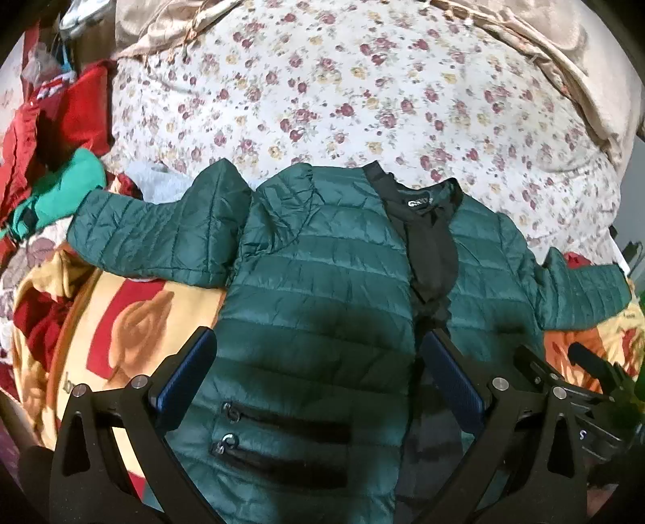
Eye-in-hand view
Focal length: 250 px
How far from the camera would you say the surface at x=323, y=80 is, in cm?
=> 35.3
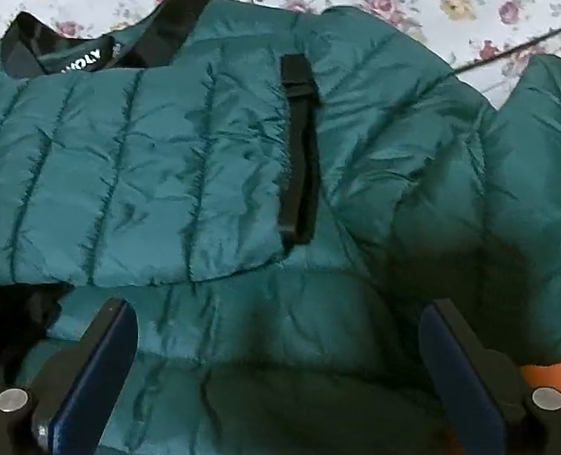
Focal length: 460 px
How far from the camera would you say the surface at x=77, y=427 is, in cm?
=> 7.4
